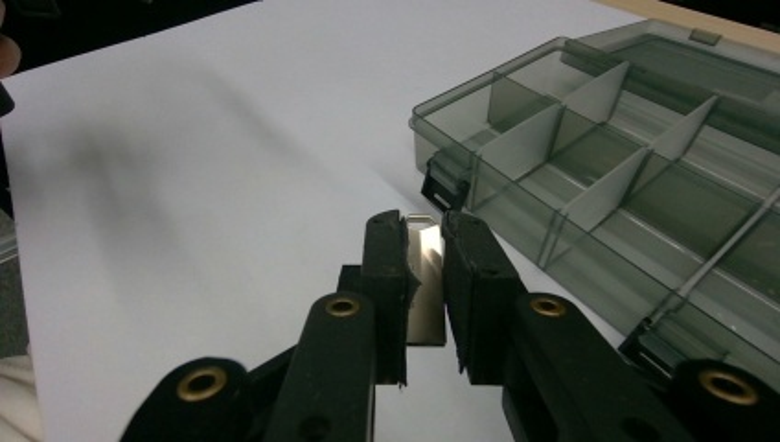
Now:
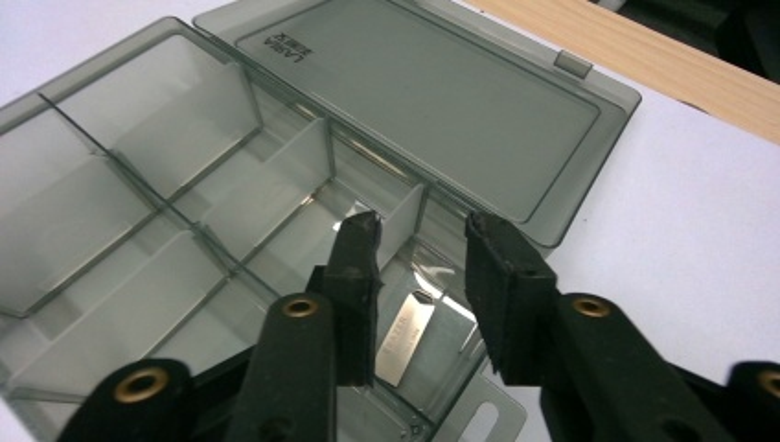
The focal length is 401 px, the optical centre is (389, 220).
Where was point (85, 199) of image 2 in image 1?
[536, 133]
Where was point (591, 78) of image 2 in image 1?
out of view
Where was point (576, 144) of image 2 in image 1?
out of view
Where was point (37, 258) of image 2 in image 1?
[501, 166]
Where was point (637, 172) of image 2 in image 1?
out of view
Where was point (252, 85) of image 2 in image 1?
[625, 83]
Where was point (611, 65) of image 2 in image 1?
out of view
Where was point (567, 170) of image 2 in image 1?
out of view
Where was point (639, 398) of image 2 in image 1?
on the gripper
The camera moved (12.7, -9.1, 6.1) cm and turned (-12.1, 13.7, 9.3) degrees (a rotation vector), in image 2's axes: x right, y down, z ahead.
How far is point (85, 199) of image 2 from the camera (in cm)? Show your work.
In image 1: (536, 133)
Lens distortion: small
Without the rotation = (536, 133) rotated by (12.1, -13.7, -9.3) degrees = (418, 30)
Shift in x = 418 - 85 = 333 px
Pixels from centre = 418 - 389 = 29 px
Depth = (focal length * move right - pixels from centre * move ahead) / shift = (401 * 12.7 - 29 * 6.1) / 333 = (5092.7 - 176.9) / 333 = 4915.8 / 333 = 14.8 cm
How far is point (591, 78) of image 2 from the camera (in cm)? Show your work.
In image 1: out of view, so can't triangulate
Depth by eye: about 22.0 cm
